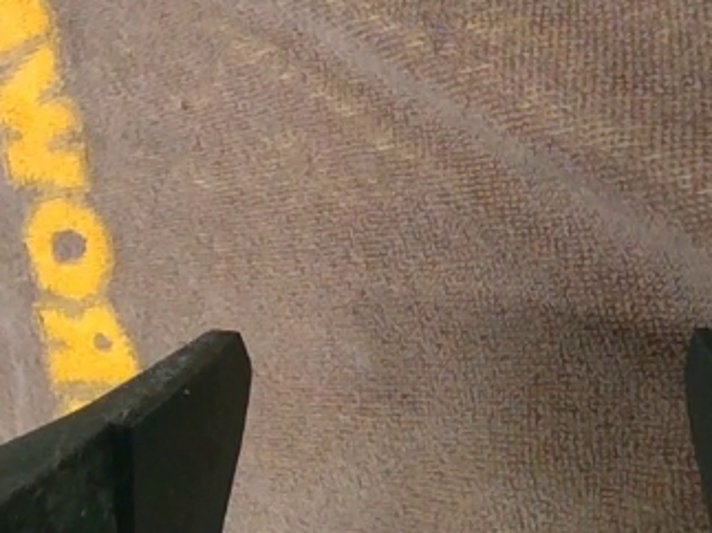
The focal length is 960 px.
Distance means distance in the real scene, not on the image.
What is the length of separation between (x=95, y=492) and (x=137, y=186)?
0.144 meters

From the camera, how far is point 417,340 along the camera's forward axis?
186 mm

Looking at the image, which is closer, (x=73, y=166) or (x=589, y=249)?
(x=589, y=249)

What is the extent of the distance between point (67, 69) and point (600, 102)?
148 millimetres

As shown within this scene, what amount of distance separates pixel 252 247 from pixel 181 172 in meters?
0.026

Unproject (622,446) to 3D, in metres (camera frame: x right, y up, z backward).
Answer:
(0.046, -0.031, -0.159)

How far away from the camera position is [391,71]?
176 millimetres

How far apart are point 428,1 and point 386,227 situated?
44 mm

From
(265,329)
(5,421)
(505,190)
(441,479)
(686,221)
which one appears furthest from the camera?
(5,421)

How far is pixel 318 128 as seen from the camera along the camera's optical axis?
19.2 cm

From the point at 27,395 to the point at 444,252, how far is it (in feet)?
0.524

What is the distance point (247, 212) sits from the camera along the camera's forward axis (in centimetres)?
21.2

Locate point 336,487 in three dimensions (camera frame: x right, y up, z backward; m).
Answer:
(-0.003, -0.047, -0.210)

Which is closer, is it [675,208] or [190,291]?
[675,208]

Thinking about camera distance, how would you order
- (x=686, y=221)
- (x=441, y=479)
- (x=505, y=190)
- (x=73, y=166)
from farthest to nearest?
(x=73, y=166) → (x=441, y=479) → (x=505, y=190) → (x=686, y=221)

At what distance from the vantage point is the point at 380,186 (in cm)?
18.4

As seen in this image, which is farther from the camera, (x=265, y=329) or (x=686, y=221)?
(x=265, y=329)

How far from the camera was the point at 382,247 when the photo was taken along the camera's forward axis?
0.187 metres

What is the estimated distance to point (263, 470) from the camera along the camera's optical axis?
224mm

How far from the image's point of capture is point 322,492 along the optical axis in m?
0.213

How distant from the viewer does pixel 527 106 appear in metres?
0.155

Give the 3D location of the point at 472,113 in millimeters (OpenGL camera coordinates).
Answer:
(21, 27, -164)

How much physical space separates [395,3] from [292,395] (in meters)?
0.089
